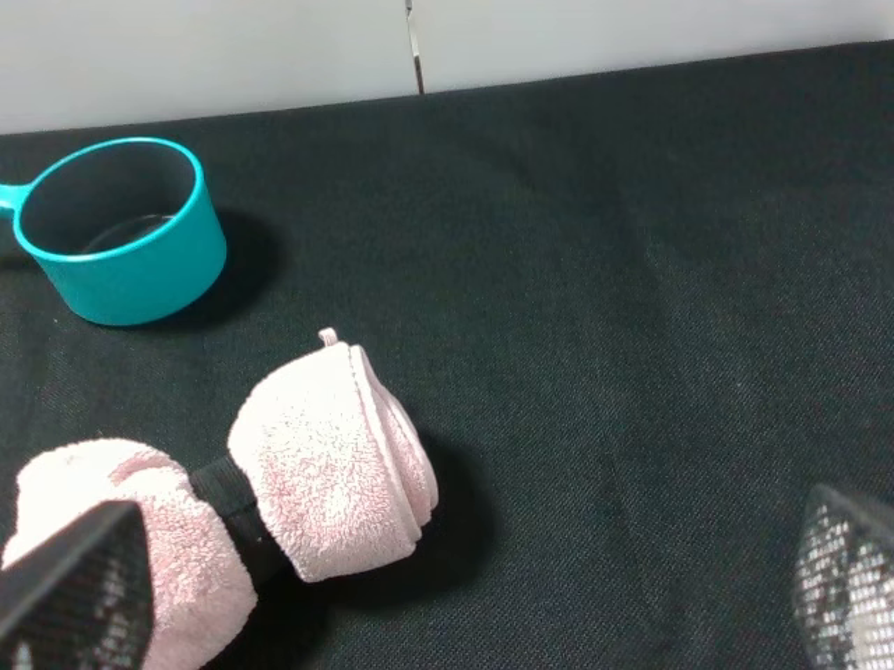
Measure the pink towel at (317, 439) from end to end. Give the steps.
True size ≈ 10.0 cm
Edge pixels: (274, 371), (392, 559)
Size in the image = √((392 − 274)² + (559 − 371)²) = 222 px
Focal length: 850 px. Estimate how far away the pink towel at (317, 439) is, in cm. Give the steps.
Depth = focal length × true size / size in the image = 850 × 10.0 / 222 = 38.3 cm
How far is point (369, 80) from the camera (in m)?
0.67
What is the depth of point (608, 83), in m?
0.65
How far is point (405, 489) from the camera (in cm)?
37.4
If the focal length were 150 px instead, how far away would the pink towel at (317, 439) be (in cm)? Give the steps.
Depth = focal length × true size / size in the image = 150 × 10.0 / 222 = 6.8 cm
